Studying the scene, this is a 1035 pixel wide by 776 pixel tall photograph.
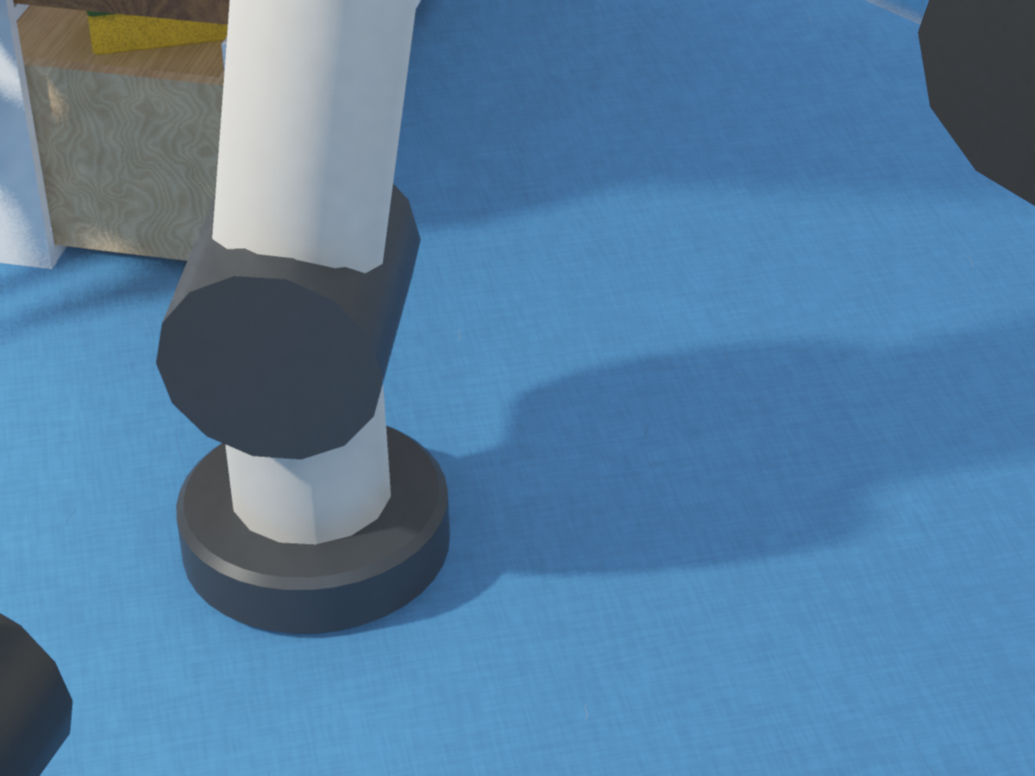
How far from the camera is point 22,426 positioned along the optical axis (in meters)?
1.206

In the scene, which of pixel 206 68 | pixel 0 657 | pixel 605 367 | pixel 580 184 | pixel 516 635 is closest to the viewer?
pixel 0 657

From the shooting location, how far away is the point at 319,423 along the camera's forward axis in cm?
100.8

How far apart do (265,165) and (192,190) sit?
33.9 cm

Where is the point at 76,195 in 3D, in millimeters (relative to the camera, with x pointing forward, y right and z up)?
(1303, -248, 108)

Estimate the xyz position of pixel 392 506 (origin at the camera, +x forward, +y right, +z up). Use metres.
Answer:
(1.094, -0.059, -0.056)

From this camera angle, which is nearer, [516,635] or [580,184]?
[516,635]

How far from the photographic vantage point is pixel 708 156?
4.606ft

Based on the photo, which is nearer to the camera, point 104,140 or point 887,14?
point 104,140

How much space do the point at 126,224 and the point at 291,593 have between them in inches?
13.12

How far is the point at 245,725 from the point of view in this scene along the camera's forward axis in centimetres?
103.0

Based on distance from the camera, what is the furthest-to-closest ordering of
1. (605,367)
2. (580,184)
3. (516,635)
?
(580,184) > (605,367) > (516,635)

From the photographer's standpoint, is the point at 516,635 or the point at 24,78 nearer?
the point at 516,635

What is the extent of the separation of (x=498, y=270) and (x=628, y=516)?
0.741 feet

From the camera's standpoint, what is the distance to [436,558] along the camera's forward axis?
109.6 cm

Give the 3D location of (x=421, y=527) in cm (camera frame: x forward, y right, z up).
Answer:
(108.2, -4.5, -6.5)

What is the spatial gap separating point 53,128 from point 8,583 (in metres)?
0.291

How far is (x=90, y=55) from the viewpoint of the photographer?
1.497 meters

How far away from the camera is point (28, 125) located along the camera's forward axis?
4.154 ft

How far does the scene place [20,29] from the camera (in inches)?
60.13

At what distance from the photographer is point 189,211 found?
1.291 metres

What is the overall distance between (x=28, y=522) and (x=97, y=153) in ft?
0.784

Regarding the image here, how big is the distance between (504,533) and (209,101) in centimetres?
29.7
